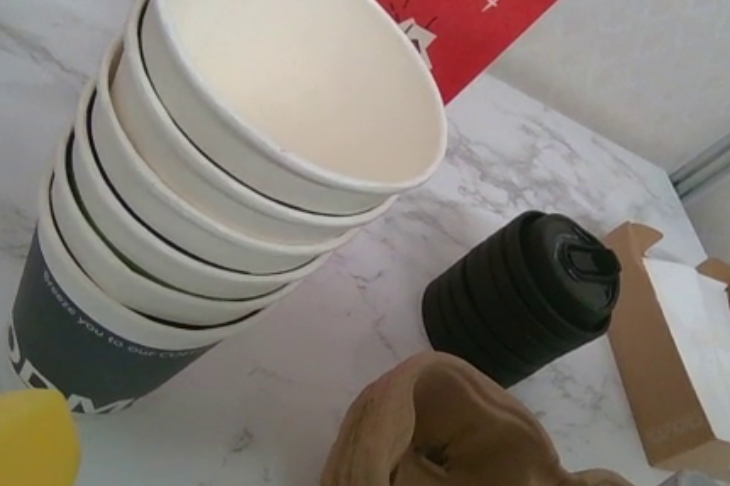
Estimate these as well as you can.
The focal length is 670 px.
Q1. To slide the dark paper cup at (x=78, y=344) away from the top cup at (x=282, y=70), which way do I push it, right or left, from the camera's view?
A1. left

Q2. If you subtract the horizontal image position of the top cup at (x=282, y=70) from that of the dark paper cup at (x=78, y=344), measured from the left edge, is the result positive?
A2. no

